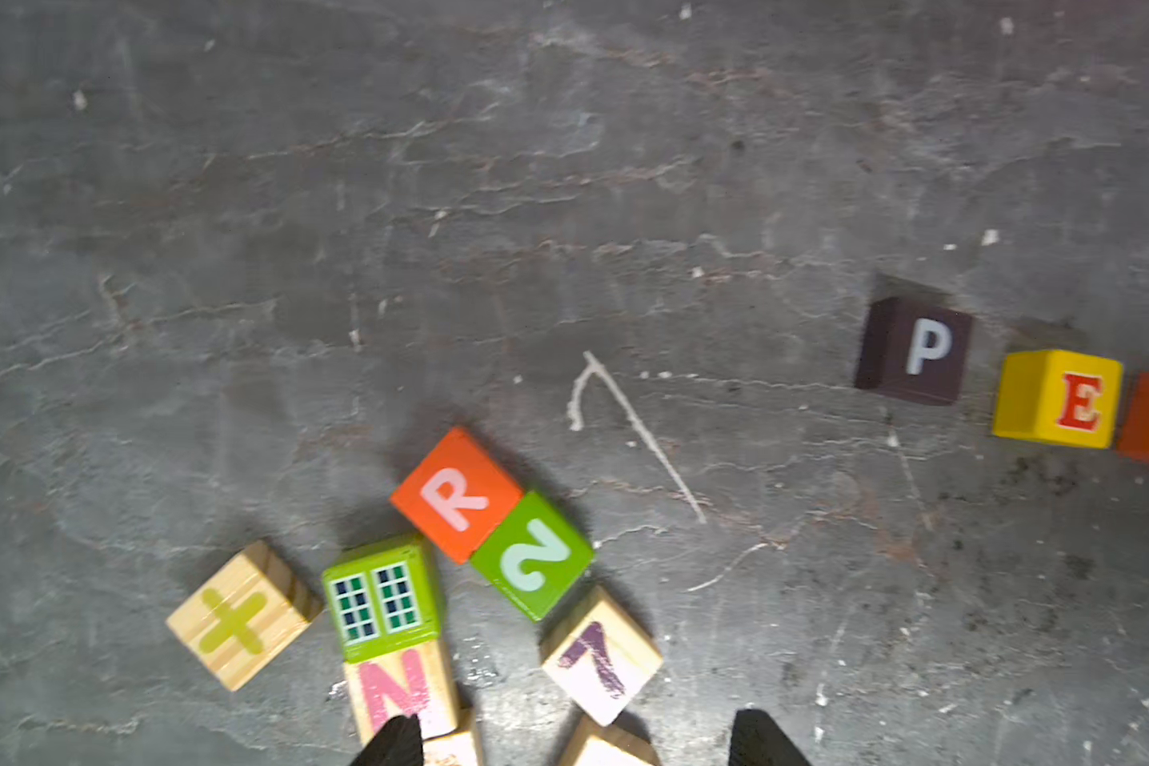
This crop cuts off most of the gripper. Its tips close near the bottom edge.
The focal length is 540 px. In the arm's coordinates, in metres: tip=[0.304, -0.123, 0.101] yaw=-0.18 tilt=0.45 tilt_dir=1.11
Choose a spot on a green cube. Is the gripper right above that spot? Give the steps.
Green cube: at (533, 557)
Where the gripper would land: (546, 606)
Error right in the image ≈ -0.004 m
Error up in the image ≈ 0.015 m
Image right, in the arm's axes = (cos(yaw), sin(yaw)) = (cos(-0.18), sin(-0.18)) = (0.984, -0.179)
Image up, in the arm's axes = (-sin(yaw), cos(yaw)) = (0.179, 0.984)
Move = error right * image right + error up * image up = -0.004 * (0.984, -0.179) + 0.015 * (0.179, 0.984) = (-0.001, 0.015) m
New position = tip + move = (0.304, -0.123) + (-0.001, 0.015) = (0.303, -0.108) m
Distance to move = sqrt((-0.001)^2 + 0.015^2) = 0.015 m
Lined up (within 0.02 m)? 0.015 < 0.02, so yes
